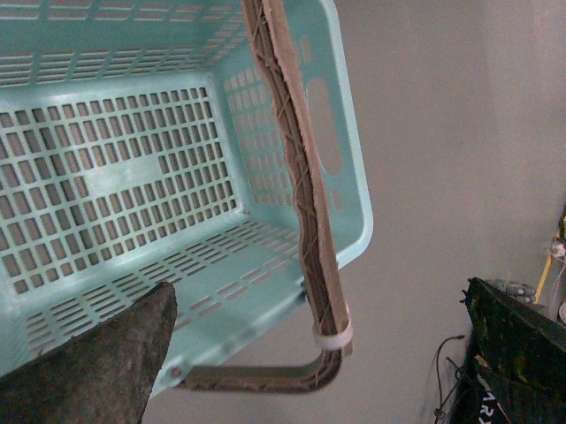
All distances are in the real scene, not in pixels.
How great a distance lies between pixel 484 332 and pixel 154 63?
0.39 metres

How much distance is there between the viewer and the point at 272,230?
0.45 meters

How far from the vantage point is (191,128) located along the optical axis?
0.45 metres

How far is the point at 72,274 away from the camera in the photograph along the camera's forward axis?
1.213 feet

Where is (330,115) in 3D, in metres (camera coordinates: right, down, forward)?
(0.053, -0.113, 0.392)

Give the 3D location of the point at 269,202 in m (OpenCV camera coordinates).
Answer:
(-0.018, -0.018, 0.476)

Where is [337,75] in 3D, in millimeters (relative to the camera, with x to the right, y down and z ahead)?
(57, -146, 365)

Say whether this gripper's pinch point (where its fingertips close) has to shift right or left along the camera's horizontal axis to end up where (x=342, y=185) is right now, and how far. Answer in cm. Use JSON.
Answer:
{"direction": "right", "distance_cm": 5.8}

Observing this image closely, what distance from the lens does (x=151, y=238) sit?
42.8 cm

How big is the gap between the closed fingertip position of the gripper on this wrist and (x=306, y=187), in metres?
0.07

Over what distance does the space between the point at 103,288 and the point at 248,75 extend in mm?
288

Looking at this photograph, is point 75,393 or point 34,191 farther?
point 34,191

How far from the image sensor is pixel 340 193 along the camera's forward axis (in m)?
0.41

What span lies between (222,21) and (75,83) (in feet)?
0.54

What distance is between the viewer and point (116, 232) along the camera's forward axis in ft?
1.31

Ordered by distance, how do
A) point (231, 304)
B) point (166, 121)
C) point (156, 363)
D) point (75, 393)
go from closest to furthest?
point (75, 393)
point (156, 363)
point (231, 304)
point (166, 121)

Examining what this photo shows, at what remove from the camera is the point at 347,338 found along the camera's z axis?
7.49 inches

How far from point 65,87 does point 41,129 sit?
49 millimetres

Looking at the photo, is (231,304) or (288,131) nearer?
(288,131)

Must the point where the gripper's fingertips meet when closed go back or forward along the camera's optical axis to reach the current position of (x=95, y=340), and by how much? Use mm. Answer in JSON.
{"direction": "back", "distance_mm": 32}

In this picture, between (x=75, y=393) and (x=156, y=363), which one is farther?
(x=156, y=363)

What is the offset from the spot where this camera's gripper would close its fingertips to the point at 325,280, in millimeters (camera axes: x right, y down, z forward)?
(12, 14, 77)

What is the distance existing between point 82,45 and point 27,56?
0.04 metres

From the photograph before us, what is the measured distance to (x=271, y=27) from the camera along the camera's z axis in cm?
15.1

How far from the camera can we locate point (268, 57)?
0.511ft

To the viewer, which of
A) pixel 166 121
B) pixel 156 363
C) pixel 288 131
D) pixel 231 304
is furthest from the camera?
pixel 166 121

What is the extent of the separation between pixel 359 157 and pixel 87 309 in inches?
12.49
